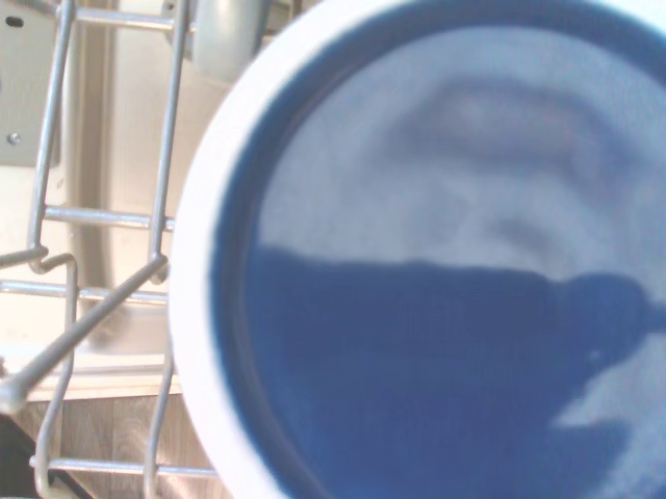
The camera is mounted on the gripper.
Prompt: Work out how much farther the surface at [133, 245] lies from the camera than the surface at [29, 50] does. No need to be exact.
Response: Looks like 59 millimeters.

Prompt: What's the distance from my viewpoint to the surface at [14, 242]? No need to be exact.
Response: 426 millimeters.

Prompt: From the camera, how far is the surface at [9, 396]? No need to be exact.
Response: Around 79 millimeters.

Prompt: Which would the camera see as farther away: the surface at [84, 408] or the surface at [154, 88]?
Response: The surface at [84, 408] is farther.

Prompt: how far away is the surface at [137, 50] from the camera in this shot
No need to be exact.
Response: Maybe 437 millimeters.

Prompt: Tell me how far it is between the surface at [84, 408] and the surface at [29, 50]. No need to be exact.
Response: Just about 532 millimeters.

